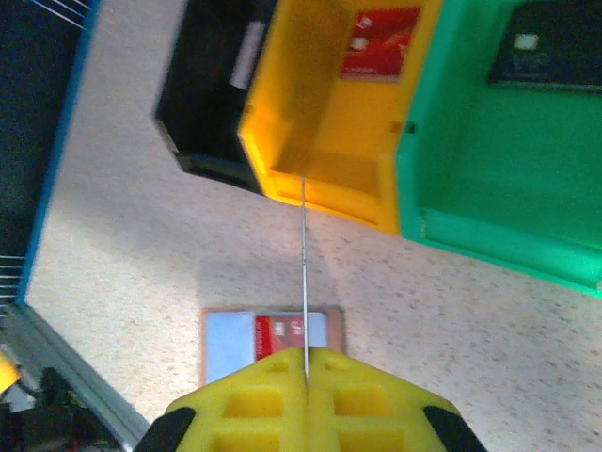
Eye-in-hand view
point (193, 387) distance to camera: 37.1cm
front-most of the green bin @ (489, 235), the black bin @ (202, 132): the green bin
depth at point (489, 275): 23.5cm
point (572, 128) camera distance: 21.7cm
